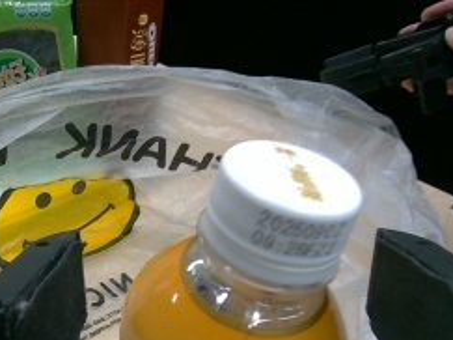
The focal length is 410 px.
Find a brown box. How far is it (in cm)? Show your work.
Position in the image: (118, 23)
Edges: (77, 32), (161, 32)
Span in pixels = 161 - 77 = 84 px
Physical span ~ 6.9 cm
Depth = focal length * physical span / span in pixels = 410 * 6.9 / 84 = 33.7 cm
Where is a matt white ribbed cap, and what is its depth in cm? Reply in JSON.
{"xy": [284, 200], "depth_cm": 7.3}
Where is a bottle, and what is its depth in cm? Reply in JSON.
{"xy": [232, 331], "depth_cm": 8.7}
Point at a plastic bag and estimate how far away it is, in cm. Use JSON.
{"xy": [138, 126], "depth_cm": 24.7}
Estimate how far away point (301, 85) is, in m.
0.265
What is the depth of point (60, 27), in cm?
31.5
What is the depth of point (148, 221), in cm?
30.6
